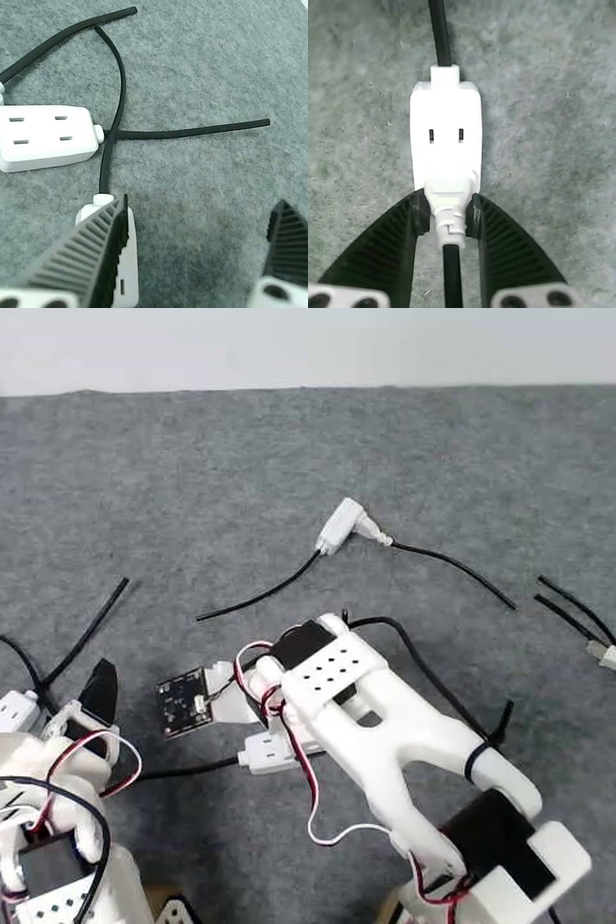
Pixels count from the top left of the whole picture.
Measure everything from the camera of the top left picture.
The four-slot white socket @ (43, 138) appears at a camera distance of 15 cm.
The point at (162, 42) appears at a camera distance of 24 cm.
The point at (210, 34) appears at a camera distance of 26 cm.
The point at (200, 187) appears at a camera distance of 20 cm.
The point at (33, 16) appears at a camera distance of 19 cm.
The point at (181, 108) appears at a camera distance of 22 cm.
